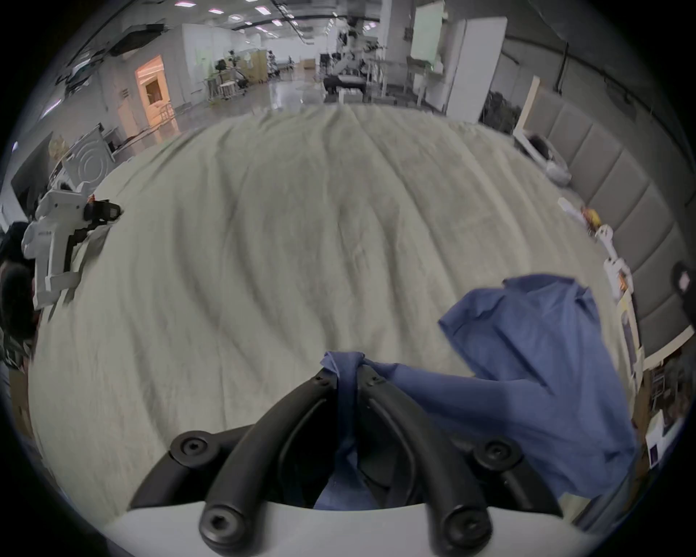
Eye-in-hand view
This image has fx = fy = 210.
### Where along the depth axis is pixel <316, 398>, counting from the camera?
A) 0.035 meters
B) 0.075 meters
B

### How far apart are pixel <299, 412> and pixel <264, 426> in real space, point to point in meters?
0.014 meters

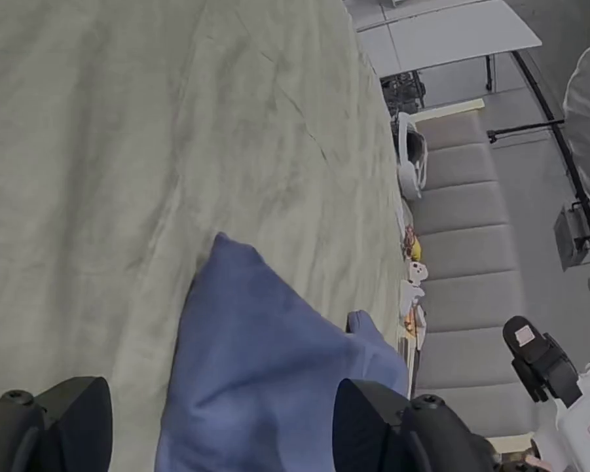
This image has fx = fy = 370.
### Where along the depth axis is pixel <397, 300>, counting from the camera?
A) 0.796 meters
B) 0.375 meters
A

### How far apart are pixel <455, 21> and pixel <462, 69> in real space, point to point?
A) 23.072 meters
B) 2.575 meters
C) 11.109 meters
D) 5.349 meters
D

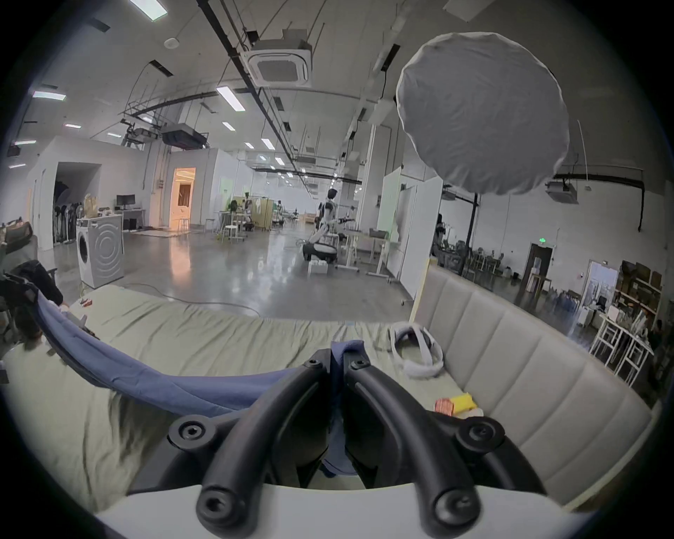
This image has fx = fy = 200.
### Where along the depth axis is pixel <178, 240>, counting from the camera?
A) 6.842 meters
B) 11.335 meters
C) 2.493 meters
D) 4.130 meters
D

### How far apart are pixel <371, 224> and pixel <222, 286> in real space, point to point?
A) 8.200 meters
B) 15.976 meters
C) 4.208 meters
D) 2.160 meters
C

